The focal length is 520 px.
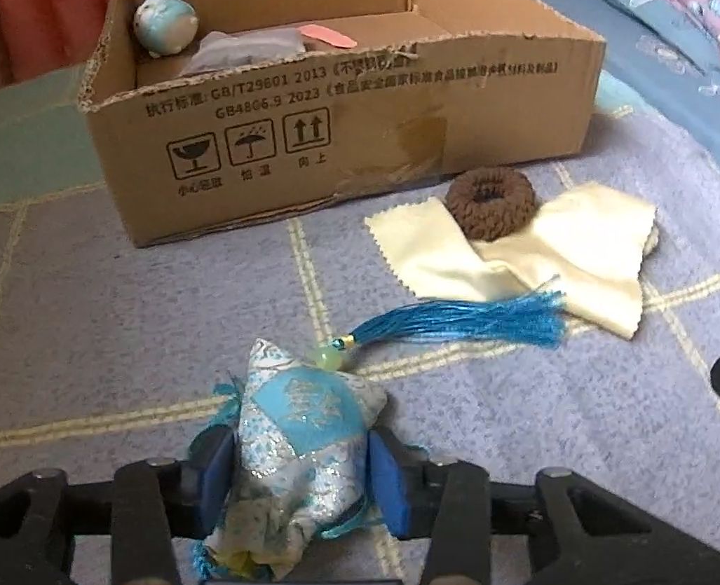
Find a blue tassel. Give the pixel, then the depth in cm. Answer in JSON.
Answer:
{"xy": [468, 321], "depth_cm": 20.1}

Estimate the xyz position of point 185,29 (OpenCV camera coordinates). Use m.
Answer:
(-0.124, -0.197, 0.336)

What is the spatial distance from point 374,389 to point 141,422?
0.274ft

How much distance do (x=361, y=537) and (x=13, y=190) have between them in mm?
278

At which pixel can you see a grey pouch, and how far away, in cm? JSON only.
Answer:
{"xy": [247, 49], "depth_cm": 31.0}

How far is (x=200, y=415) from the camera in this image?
17.4cm

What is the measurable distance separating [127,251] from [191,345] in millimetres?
68

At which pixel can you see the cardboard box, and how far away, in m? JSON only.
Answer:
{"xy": [342, 125], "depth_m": 0.218}

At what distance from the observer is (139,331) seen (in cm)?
19.7

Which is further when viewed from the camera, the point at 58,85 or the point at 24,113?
the point at 58,85

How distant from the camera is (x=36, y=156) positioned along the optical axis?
286 mm

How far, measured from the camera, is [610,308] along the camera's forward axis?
0.647ft

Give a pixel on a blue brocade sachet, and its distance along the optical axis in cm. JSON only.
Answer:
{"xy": [303, 429], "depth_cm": 13.3}

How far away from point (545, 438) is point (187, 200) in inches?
6.85

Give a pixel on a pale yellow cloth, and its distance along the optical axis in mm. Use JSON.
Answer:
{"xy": [538, 258], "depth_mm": 208}

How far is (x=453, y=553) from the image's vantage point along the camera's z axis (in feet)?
0.228

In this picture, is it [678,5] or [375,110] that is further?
[678,5]

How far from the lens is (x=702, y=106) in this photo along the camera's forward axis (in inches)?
25.55

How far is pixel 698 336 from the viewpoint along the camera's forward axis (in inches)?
8.03

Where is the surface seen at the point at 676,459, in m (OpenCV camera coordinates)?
(0.122, 0.061, 0.164)

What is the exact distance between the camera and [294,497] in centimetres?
12.4

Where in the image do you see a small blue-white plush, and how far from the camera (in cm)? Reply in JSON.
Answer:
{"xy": [165, 23], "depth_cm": 32.4}
